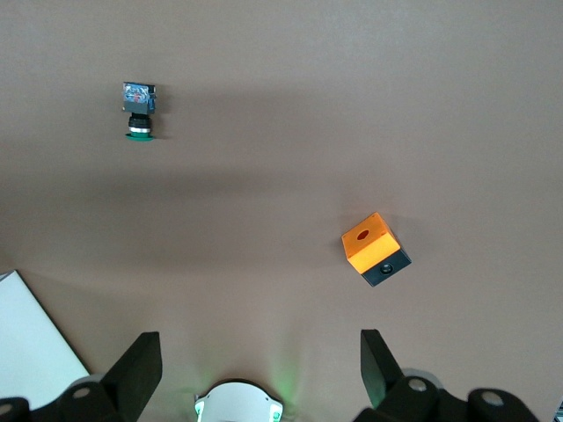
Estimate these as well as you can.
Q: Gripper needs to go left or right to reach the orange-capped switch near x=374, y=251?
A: Right.
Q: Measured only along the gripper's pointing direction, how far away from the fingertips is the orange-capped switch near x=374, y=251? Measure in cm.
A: ~32.8 centimetres.
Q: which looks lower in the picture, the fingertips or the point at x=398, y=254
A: The fingertips.
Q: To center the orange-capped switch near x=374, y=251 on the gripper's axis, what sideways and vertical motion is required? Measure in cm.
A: Right: 14.6 centimetres; down: 3.5 centimetres.
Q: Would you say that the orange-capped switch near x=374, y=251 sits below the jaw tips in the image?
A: No.
